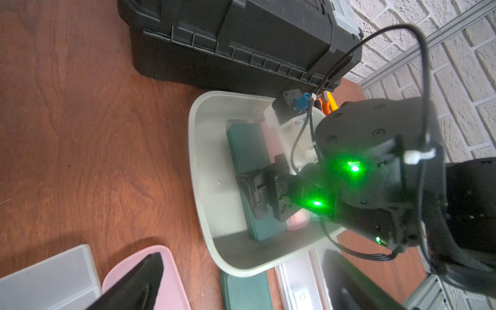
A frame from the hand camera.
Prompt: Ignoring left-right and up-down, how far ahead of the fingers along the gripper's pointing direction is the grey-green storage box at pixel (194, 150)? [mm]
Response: Around 148 mm to go.

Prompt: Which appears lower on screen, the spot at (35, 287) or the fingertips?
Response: In the image, the spot at (35, 287) appears lower than the fingertips.

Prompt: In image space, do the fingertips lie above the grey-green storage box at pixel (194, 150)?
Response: No.

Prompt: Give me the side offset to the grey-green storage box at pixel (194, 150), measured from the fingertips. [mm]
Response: It comes to 66 mm to the left.

